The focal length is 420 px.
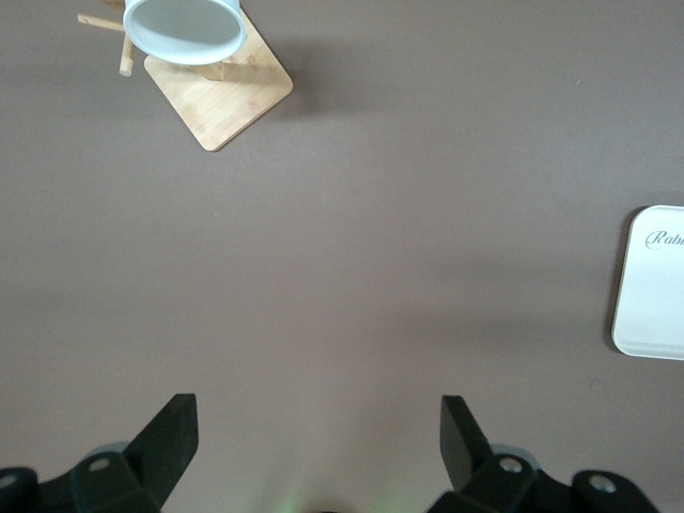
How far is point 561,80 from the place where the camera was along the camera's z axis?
56.6cm

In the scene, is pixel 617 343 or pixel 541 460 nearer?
pixel 617 343

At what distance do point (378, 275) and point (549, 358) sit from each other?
0.947 ft

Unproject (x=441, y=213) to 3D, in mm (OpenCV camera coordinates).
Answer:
(140, -69, 602)

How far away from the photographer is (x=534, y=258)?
60.3 cm

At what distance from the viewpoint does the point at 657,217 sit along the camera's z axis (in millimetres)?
579

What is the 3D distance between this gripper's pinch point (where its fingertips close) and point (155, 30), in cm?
34.2

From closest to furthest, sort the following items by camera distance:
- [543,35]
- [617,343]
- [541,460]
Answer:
[543,35] < [617,343] < [541,460]

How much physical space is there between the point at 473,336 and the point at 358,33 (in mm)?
468

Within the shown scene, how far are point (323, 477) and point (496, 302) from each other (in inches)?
15.60

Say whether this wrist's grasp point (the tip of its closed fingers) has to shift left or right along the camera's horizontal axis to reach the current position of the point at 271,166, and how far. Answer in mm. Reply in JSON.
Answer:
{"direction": "left", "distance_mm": 97}

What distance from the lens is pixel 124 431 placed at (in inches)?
27.00

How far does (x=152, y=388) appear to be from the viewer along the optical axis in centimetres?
67.1

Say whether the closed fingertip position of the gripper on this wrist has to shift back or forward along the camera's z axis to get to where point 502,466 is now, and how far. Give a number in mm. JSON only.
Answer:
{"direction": "back", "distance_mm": 59}

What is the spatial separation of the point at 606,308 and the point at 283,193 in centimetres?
50.6

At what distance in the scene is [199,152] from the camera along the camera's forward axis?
24.08 inches

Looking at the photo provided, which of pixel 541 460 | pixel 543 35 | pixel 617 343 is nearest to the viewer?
pixel 543 35

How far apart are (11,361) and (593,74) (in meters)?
0.995

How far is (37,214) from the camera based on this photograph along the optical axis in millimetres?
641

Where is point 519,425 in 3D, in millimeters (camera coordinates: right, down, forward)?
(272, 257, 641)

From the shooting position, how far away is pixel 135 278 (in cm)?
64.6

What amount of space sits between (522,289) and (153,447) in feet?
1.922

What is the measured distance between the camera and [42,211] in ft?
2.099

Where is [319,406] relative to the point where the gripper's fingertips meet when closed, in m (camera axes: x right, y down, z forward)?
(-0.032, 0.169, 0.493)

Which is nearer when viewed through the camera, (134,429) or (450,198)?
(450,198)

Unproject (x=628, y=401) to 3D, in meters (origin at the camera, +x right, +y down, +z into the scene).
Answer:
(0.432, 0.214, 0.625)

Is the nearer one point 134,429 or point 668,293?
point 668,293
